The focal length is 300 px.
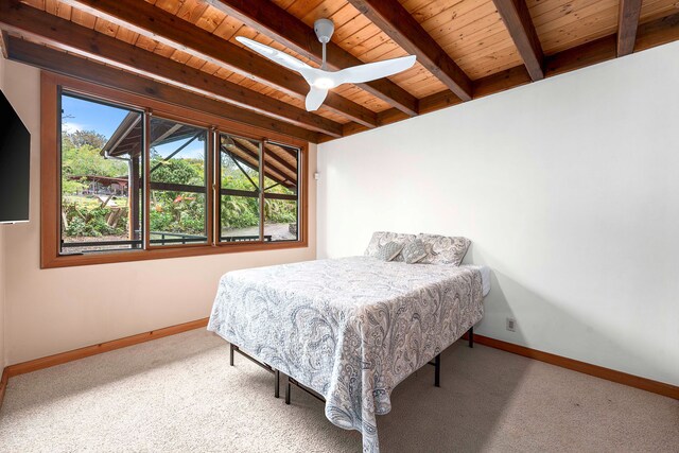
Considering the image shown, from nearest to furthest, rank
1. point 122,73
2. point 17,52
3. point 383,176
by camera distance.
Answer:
1. point 17,52
2. point 122,73
3. point 383,176

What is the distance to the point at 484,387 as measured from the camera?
225cm

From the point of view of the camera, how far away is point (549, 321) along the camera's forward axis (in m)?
2.67

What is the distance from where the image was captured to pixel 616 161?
237 cm

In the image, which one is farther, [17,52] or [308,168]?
[308,168]

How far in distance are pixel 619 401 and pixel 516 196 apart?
68.2 inches

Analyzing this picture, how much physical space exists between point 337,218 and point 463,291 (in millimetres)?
2392

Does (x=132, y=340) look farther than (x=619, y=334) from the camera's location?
Yes

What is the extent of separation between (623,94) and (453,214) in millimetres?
1644

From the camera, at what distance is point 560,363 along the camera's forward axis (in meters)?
2.60

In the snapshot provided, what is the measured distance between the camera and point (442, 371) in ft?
8.19

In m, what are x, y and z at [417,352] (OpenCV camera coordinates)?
(0.49, 0.80, 1.88)

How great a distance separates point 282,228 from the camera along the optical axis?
457 cm

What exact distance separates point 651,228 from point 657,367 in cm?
104

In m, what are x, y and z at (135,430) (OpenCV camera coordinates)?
(-1.21, 1.21, 1.76)

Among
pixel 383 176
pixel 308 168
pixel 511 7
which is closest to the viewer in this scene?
pixel 511 7

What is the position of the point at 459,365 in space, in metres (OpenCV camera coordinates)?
(1.06, 1.23, 2.61)

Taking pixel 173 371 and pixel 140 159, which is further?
pixel 140 159

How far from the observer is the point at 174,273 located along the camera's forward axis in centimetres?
326

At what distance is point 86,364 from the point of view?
2531 millimetres

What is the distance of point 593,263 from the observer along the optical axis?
2461 millimetres

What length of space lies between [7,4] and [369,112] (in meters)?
3.22

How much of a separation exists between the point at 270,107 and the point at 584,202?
326 centimetres
